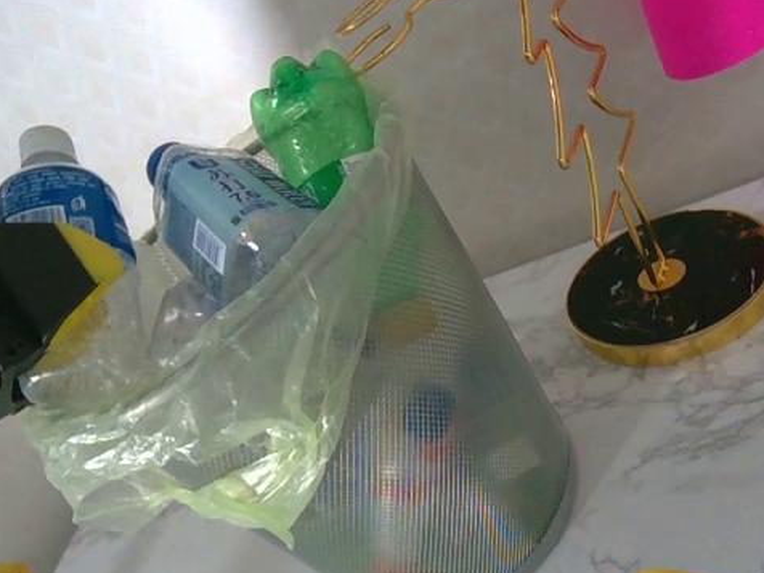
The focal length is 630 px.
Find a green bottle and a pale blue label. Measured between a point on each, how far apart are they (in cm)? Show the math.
Green bottle: pixel (313, 111), depth ~ 31.7 cm
Pale blue label: pixel (217, 207), depth ~ 28.0 cm
Difference across the image ~ 7.1 cm
Depth difference = 31.7 - 28.0 = 3.7 cm
Distance = sqrt(difference across the image**2 + depth difference**2) = sqrt(7.1**2 + 3.7**2) = 8.0 cm
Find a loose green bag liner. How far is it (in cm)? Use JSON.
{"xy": [217, 432], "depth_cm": 27.2}
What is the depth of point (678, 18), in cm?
41.5
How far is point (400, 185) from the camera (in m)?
0.286
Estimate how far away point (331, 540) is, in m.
0.363
